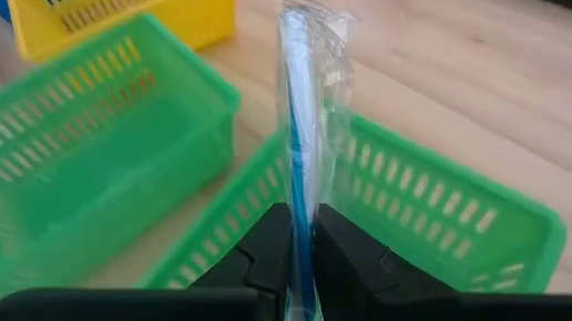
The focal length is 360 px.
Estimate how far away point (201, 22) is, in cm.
26.4
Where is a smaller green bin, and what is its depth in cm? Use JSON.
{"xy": [60, 166], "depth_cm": 23.9}
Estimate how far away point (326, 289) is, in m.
0.087
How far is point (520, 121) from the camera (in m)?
0.215
